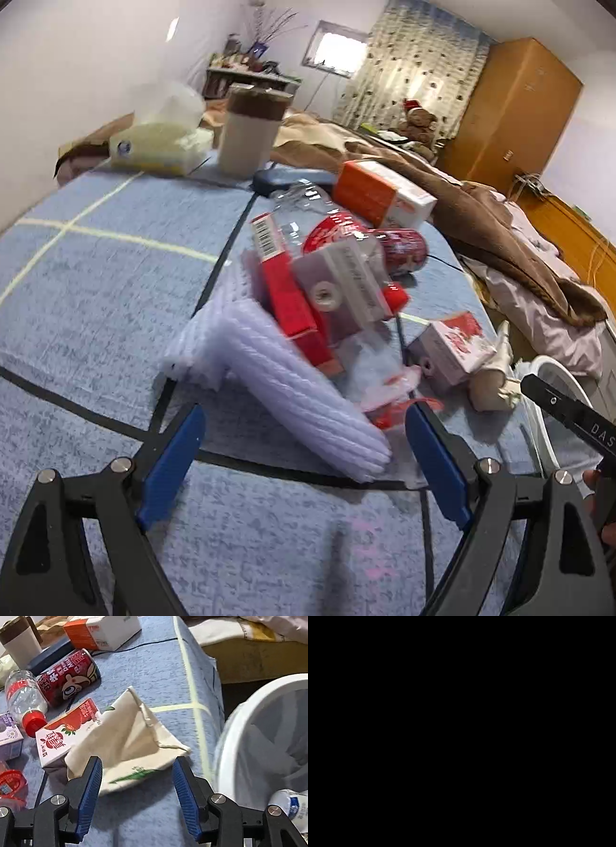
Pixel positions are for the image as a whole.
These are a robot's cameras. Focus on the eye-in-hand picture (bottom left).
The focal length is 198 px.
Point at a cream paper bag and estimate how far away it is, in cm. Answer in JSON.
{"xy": [137, 744], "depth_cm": 16.1}
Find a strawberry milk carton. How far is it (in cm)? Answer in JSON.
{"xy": [63, 738], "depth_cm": 17.1}
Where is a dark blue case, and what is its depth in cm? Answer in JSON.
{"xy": [51, 655], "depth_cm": 38.9}
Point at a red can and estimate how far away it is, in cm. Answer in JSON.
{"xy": [70, 681], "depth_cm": 25.2}
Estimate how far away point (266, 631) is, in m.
0.449
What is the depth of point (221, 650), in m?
0.508
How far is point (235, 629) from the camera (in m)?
0.481
